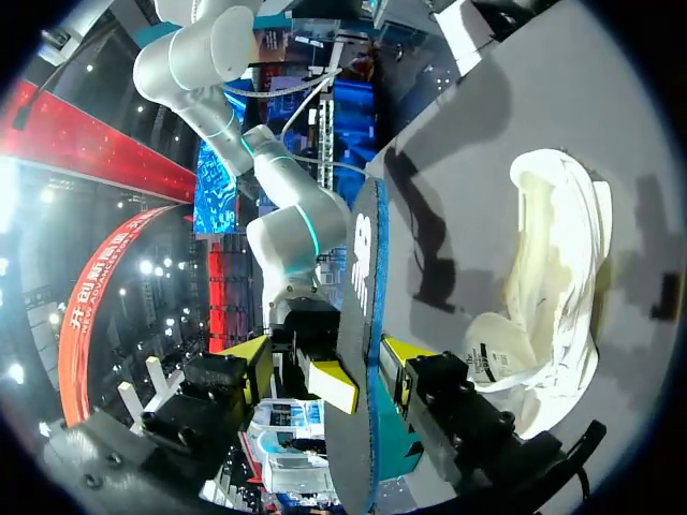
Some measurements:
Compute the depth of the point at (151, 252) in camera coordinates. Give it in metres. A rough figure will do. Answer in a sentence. In camera coordinates, the point at (151, 252) has a depth of 3.61 metres.
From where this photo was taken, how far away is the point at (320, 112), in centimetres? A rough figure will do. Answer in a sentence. The point at (320, 112) is at a depth of 223 centimetres.
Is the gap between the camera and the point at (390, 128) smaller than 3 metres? Yes
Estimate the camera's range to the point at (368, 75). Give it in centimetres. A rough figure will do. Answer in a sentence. From where the picture was taken, the point at (368, 75) is about 261 centimetres away.
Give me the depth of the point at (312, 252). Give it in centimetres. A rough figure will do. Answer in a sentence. In camera coordinates, the point at (312, 252) has a depth of 37 centimetres.
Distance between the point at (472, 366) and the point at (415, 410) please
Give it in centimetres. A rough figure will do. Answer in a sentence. The actual distance between the point at (472, 366) and the point at (415, 410) is close to 8 centimetres.
